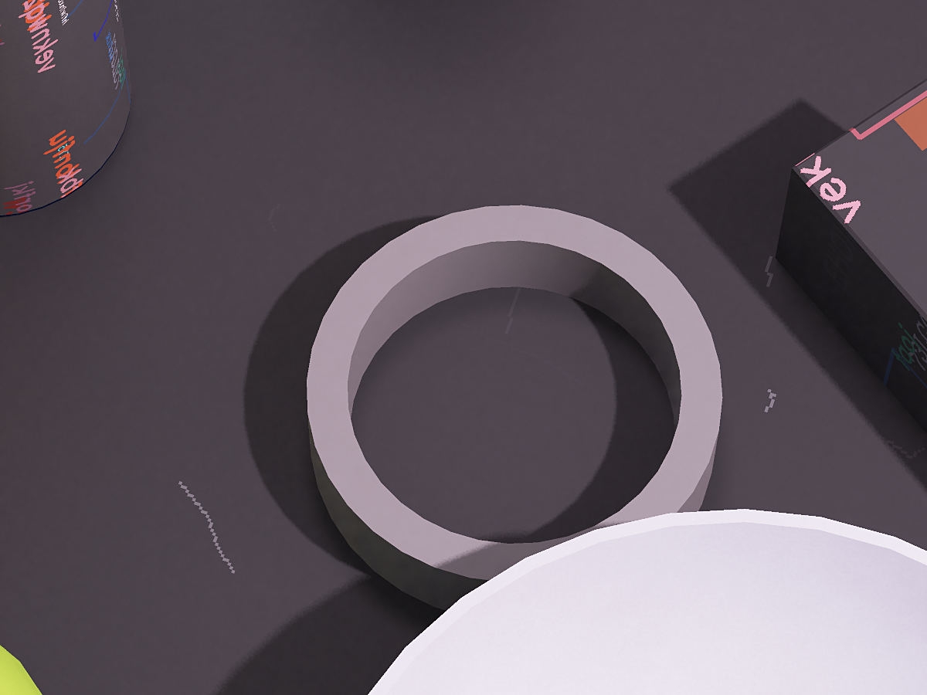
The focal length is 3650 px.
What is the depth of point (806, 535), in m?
0.780
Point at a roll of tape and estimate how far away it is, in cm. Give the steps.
Pixel: (478, 264)
Edge pixels: (313, 464), (699, 312)
Size in pixels = √((699 - 313)² + (464 - 312)²) = 415 px
Real size ≈ 9.5 cm
Distance = focal length · real size / size in pixels = 3650 · 9.5 / 415 = 83.6 cm
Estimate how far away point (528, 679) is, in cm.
79.1
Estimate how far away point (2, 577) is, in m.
0.836
